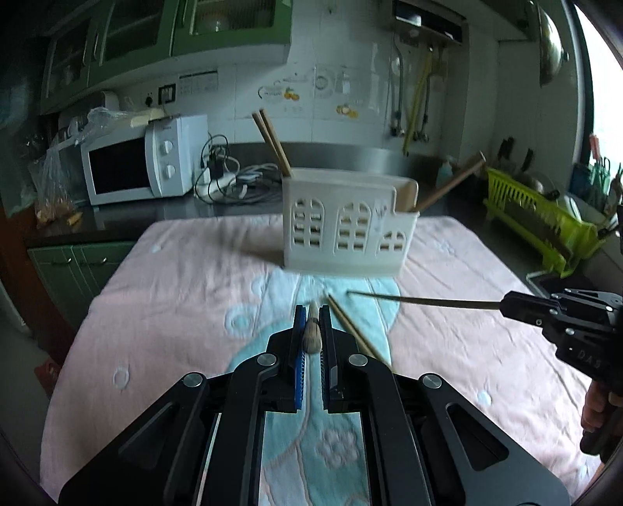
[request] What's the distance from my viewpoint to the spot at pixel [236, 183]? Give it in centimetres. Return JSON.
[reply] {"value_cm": 77.2}
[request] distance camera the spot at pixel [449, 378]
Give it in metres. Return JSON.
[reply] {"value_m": 0.208}
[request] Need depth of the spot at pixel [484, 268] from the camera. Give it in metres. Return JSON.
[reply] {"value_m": 0.394}
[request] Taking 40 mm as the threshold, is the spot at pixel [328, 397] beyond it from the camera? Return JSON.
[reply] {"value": true}
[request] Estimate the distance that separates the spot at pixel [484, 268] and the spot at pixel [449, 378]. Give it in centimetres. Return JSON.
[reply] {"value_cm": 28.7}
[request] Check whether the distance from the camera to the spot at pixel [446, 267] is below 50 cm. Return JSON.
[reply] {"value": true}
